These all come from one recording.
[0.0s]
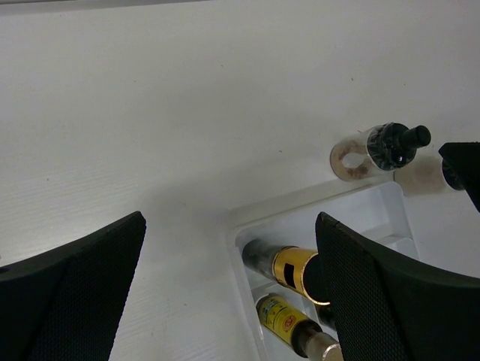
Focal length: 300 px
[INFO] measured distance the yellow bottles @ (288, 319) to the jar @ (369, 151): 22.6 cm
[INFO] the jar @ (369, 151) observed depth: 37.3 cm
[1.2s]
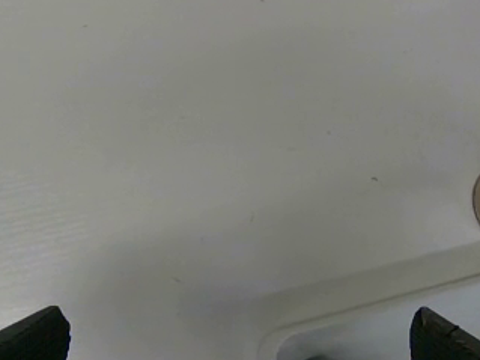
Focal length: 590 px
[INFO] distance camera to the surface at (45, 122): 38.4 cm
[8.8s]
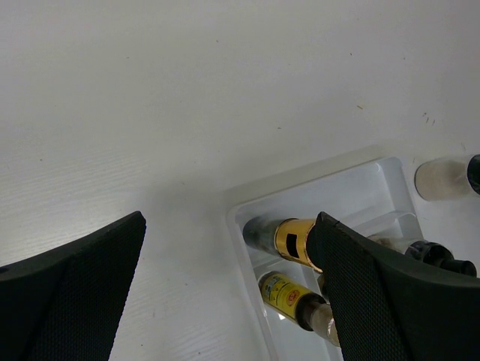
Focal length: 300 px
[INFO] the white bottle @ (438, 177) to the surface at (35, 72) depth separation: 10.2 cm
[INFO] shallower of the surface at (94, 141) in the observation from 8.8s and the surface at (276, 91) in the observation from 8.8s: The surface at (94, 141) in the observation from 8.8s
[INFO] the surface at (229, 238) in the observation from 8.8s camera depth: 38.7 cm
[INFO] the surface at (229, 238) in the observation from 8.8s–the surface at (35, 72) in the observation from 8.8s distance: 30.8 cm
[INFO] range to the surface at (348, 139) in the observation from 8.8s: 45.5 cm
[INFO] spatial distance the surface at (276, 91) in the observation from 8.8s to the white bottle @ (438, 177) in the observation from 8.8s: 28.1 cm
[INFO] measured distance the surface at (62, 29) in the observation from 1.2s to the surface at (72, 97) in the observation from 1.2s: 4.6 cm
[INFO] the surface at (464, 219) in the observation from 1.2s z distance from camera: 43.6 cm
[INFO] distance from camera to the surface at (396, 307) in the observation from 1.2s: 40.6 cm
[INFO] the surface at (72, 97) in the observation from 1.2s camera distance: 39.1 cm
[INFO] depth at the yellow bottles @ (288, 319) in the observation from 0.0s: 31.5 cm
